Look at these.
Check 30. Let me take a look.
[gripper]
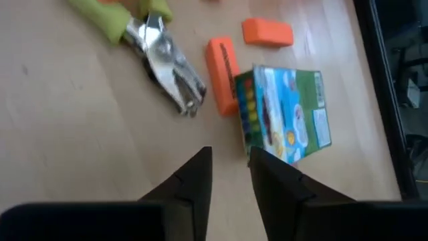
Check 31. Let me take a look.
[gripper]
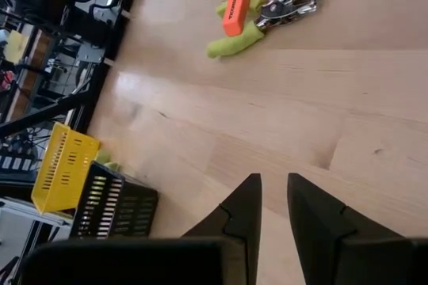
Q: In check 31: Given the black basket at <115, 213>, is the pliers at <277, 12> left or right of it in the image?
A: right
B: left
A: A
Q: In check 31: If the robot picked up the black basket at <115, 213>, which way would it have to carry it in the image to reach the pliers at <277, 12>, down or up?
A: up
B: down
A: A
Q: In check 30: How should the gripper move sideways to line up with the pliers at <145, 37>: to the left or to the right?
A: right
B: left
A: B
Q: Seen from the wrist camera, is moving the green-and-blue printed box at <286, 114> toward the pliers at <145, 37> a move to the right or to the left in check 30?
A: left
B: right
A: A
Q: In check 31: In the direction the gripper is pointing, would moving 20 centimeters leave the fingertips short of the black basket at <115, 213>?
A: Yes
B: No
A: B
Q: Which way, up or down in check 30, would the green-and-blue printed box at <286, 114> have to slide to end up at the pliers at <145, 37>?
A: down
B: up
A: B
